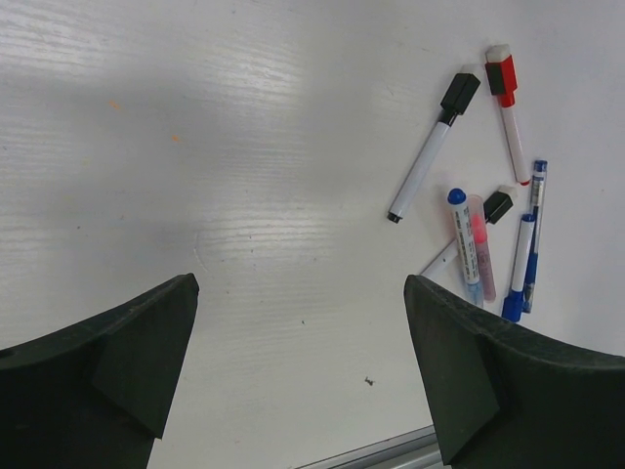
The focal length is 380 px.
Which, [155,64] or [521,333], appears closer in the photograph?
[521,333]

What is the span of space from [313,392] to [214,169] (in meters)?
0.179

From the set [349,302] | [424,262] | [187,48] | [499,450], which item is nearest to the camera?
[499,450]

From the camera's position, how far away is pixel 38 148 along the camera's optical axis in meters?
0.161

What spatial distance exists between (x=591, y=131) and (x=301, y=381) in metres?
0.321

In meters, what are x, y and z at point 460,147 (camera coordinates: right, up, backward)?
(0.102, 0.065, -0.266)

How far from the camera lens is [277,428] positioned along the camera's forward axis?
0.912ft

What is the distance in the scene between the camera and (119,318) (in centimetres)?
9.9

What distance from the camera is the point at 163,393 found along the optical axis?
0.119m

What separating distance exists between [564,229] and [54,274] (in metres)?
0.403

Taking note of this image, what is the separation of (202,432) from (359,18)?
268 mm

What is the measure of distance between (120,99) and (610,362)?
19.1cm

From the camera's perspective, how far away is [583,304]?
0.425m

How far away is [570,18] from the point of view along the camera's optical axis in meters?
0.273

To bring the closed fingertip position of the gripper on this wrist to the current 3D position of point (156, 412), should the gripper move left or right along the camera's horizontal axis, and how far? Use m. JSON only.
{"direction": "left", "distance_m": 0.042}

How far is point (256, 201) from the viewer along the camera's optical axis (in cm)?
21.3

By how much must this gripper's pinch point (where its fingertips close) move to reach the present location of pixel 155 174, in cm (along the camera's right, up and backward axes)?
(-7.2, 4.8, -3.6)

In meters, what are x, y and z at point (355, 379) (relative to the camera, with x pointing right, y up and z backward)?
(0.032, -0.109, -0.298)

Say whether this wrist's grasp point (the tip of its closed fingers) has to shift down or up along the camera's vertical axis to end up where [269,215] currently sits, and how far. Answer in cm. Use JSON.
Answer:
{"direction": "up", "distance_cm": 3.0}

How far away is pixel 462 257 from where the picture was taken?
0.285m

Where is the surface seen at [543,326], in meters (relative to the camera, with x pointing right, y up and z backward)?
(0.242, -0.092, -0.402)

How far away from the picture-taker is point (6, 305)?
175 mm

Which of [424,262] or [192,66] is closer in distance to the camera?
[192,66]

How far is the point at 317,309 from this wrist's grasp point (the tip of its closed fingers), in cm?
11.3

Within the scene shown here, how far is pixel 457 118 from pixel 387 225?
0.086 meters

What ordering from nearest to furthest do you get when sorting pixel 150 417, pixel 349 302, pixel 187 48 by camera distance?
pixel 150 417
pixel 187 48
pixel 349 302

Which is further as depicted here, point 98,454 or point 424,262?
point 424,262
